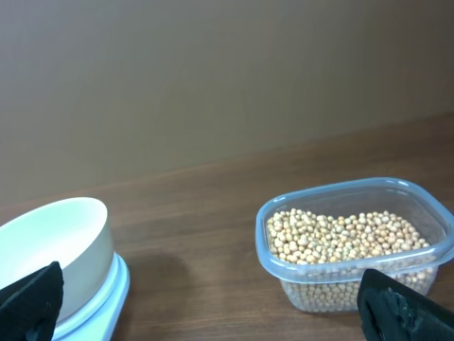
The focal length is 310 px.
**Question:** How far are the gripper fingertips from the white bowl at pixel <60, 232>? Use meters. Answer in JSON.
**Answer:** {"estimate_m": 0.359}

